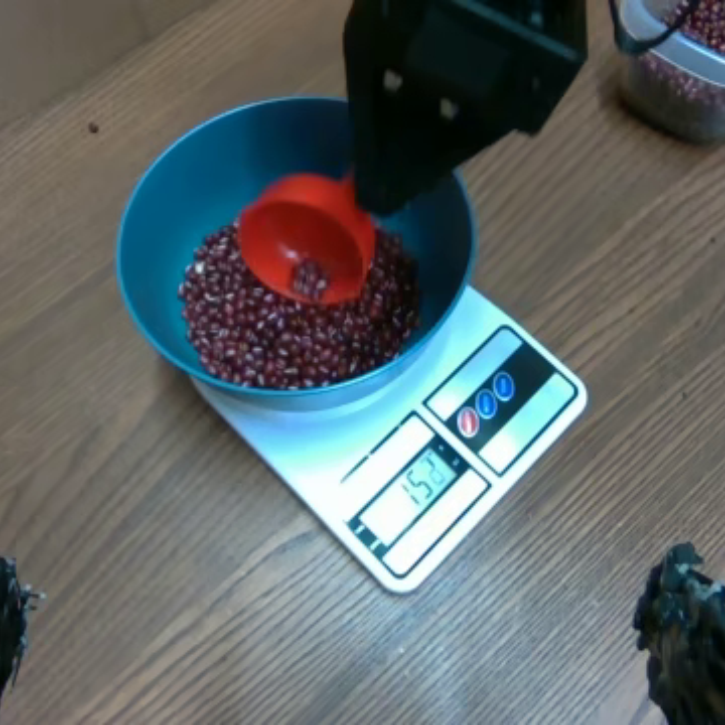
What left-right shift would put the TCP in line with the bowl at (148, 242), in centimetres? Roughly is fine.
left by 10 cm
The bowl at (148, 242): still ahead of the fingertips after they advance 20 cm in the direction they face? (yes/no)
yes
